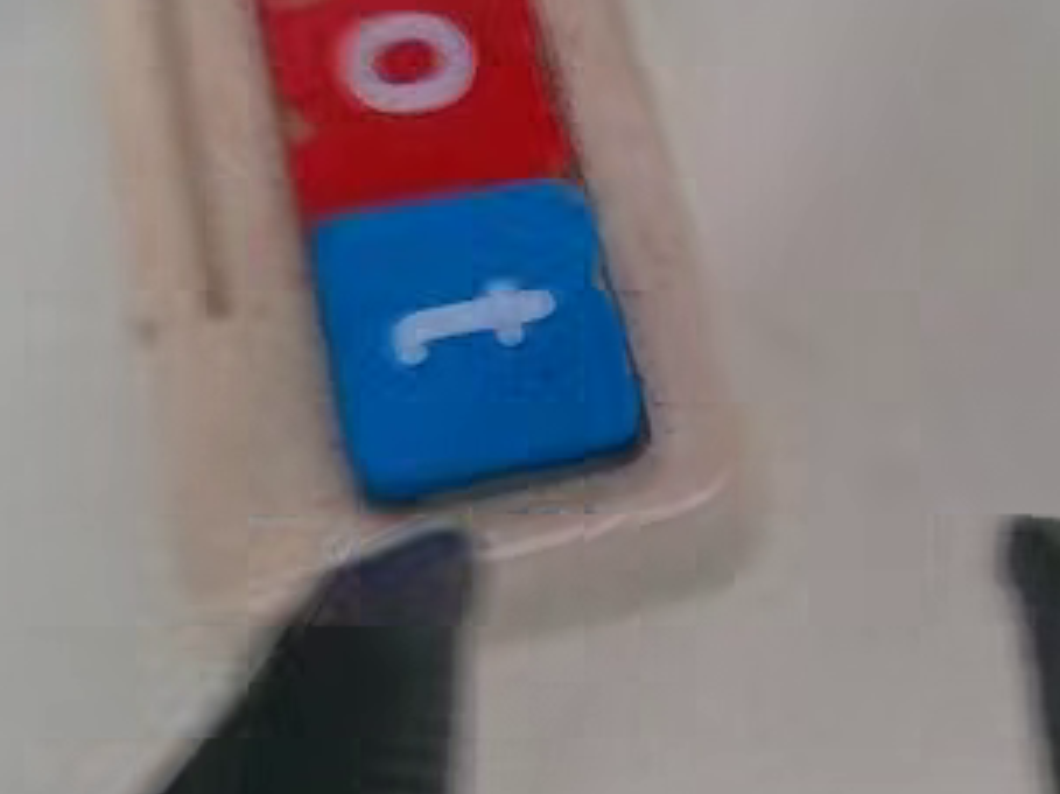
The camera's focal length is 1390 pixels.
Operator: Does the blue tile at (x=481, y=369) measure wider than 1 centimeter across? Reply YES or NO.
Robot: YES.
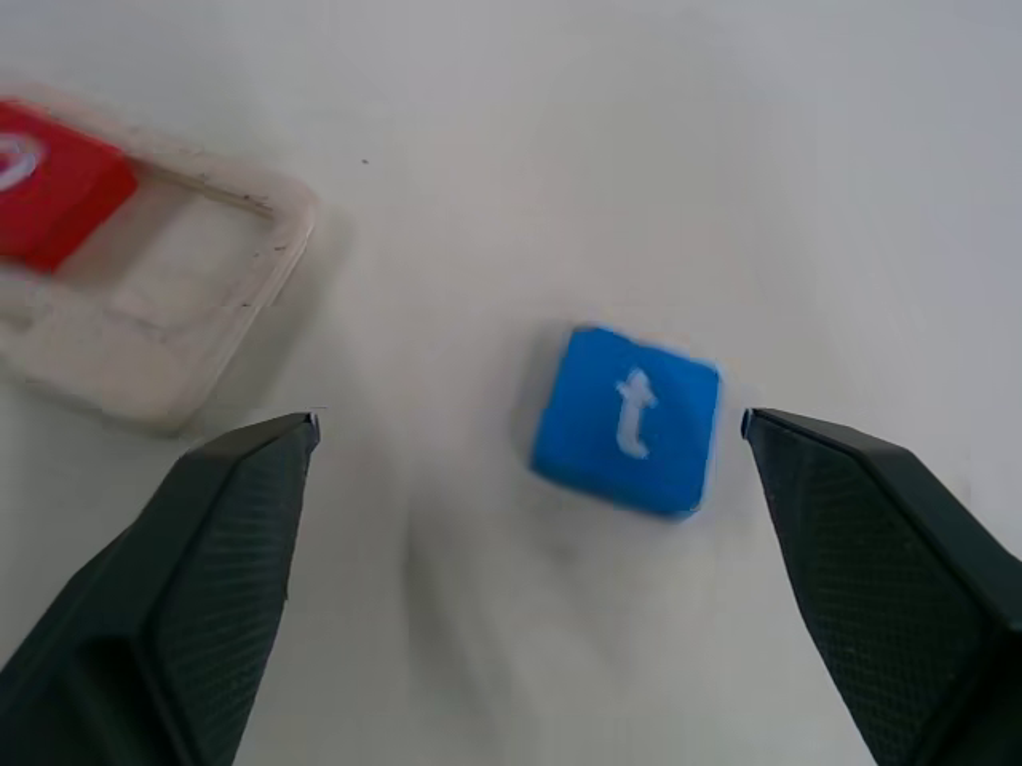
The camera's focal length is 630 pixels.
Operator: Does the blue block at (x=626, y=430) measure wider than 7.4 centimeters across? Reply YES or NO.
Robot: NO.
